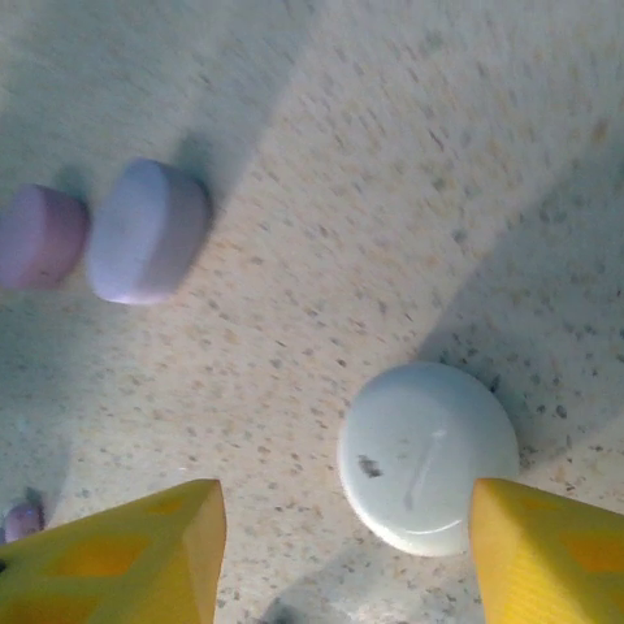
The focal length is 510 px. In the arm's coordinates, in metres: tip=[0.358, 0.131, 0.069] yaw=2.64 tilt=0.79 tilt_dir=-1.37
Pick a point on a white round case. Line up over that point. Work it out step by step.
White round case: at (429, 455)
Going straight down, the gripper lands at: (432, 472)
Gap right in the image ≈ -0.001 m
Gap up in the image ≈ 0.003 m
Image right, in the arm's axes = (cos(yaw), sin(yaw)) = (cos(2.64), sin(2.64)) = (-0.877, 0.481)
Image up, in the arm's axes = (-sin(yaw), cos(yaw)) = (-0.481, -0.877)
Move = gap right × image right + gap up × image up = -0.001 × (-0.877, 0.481) + 0.003 × (-0.481, -0.877) = (-0.001, -0.003) m
Goal = tip + move = (0.358, 0.131) + (-0.001, -0.003) = (0.357, 0.128) m
Length of the move = √((-0.001)² + (-0.003)²) = 0.003 m
Lined up to begin with (within 0.02 m)? 0.003 < 0.02, so yes
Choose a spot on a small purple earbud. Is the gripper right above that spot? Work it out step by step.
Small purple earbud: at (20, 520)
Going straight down, the gripper lands at: (432, 472)
Gap right in the image ≈ -0.233 m
Gap up in the image ≈ -0.049 m
Image right, in the arm's axes = (cos(yaw), sin(yaw)) = (cos(2.64), sin(2.64)) = (-0.877, 0.481)
Image up, in the arm's axes = (-sin(yaw), cos(yaw)) = (-0.481, -0.877)
Move = gap right × image right + gap up × image up = -0.233 × (-0.877, 0.481) + (-0.049) × (-0.481, -0.877) = (0.228, -0.069) m
Goal = tip + move = (0.358, 0.131) + (0.228, -0.069) = (0.586, 0.062) m
Length of the move = √(0.228² + (-0.069)²) = 0.238 m
Lined up (within 0.02 m)? 0.238 ≥ 0.02, so no
